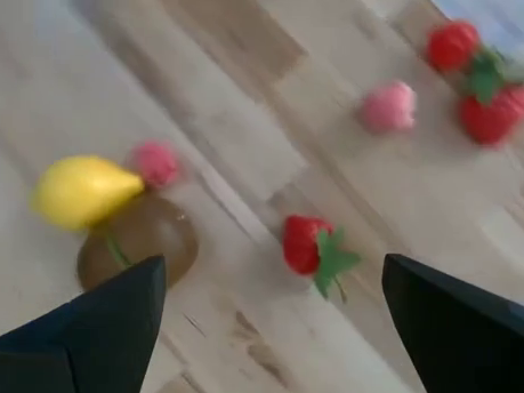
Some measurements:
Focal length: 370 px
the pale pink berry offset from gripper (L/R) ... left 6 cm
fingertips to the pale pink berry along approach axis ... 11 cm
